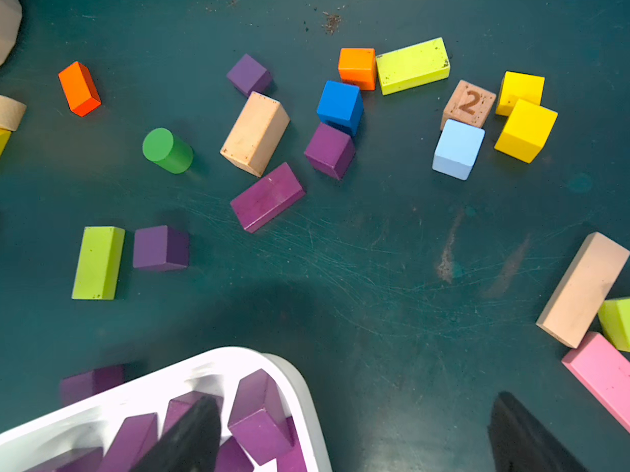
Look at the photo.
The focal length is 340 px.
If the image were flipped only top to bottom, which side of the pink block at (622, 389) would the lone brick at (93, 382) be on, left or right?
Left.
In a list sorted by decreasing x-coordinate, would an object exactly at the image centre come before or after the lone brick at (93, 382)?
Before.
